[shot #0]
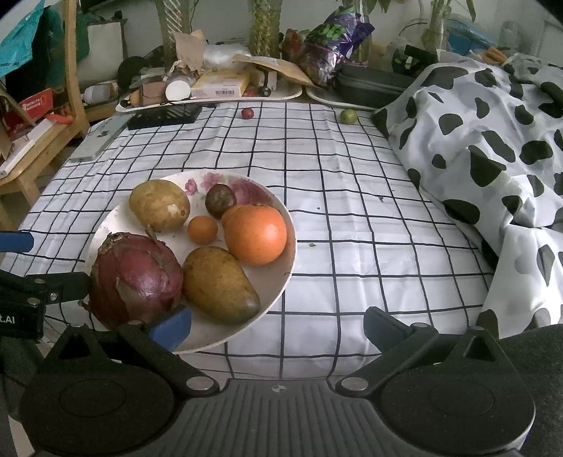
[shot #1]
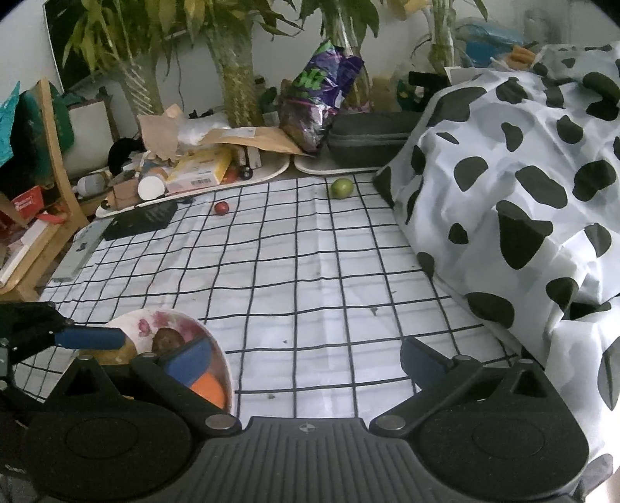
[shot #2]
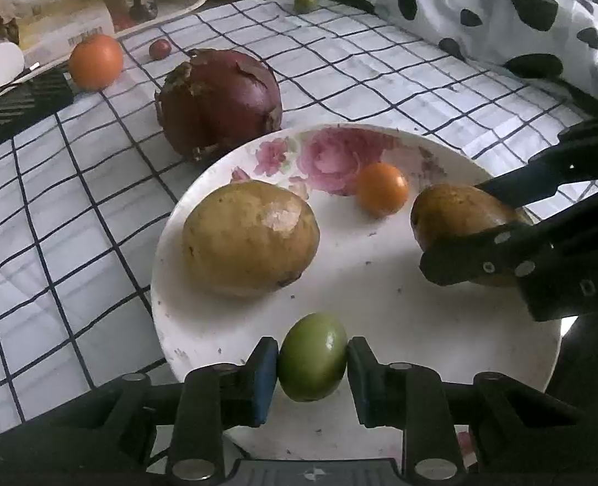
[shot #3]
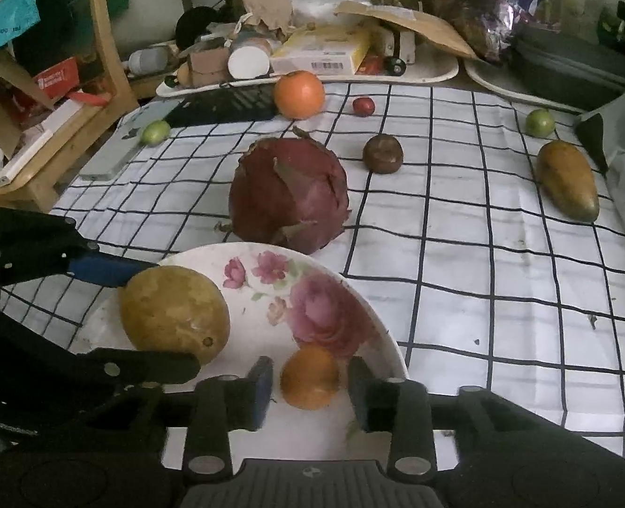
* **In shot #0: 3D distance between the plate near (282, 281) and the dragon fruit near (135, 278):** 0.10 meters
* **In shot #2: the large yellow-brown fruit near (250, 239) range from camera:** 0.17 meters
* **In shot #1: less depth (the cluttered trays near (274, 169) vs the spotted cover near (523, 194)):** the spotted cover
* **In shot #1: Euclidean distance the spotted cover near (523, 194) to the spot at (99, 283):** 0.55 meters
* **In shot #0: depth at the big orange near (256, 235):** 0.20 meters
